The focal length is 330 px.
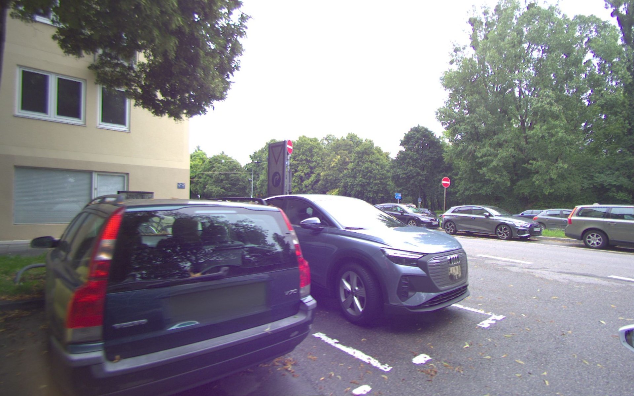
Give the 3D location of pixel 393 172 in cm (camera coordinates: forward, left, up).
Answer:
(5541, -1256, 451)

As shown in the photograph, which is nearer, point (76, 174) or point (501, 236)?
point (76, 174)

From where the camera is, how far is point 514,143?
155ft

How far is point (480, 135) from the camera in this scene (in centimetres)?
4764

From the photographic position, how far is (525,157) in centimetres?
4435

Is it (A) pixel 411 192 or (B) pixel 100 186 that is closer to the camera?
(B) pixel 100 186

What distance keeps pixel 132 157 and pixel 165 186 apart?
1437mm

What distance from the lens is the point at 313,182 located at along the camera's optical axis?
77592 millimetres

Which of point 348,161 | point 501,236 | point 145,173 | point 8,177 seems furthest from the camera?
point 348,161

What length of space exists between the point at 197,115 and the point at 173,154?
5.41 m

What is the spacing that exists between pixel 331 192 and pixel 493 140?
115ft

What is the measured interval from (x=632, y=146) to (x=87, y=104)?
5466 cm

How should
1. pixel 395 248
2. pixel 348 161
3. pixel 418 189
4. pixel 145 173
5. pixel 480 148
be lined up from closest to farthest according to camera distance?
pixel 395 248 < pixel 145 173 < pixel 480 148 < pixel 418 189 < pixel 348 161

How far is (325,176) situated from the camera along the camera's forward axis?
240 feet

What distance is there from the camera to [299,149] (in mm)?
76816

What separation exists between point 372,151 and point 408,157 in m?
12.5

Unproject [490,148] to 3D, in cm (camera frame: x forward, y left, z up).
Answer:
(4330, -2284, 661)

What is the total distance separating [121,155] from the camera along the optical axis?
11.1 metres

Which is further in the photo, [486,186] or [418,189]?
[418,189]

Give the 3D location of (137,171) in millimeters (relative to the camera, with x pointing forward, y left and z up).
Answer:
(11384, 6377, 991)

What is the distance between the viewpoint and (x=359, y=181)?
62384 mm

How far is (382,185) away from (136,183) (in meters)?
56.2

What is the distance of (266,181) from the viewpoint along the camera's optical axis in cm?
859
